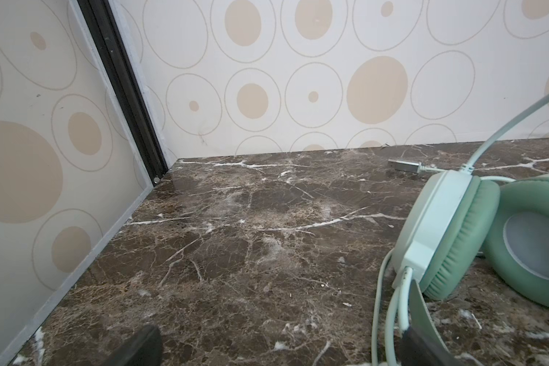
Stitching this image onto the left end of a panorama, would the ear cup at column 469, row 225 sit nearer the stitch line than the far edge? yes
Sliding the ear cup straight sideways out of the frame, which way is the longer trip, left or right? left
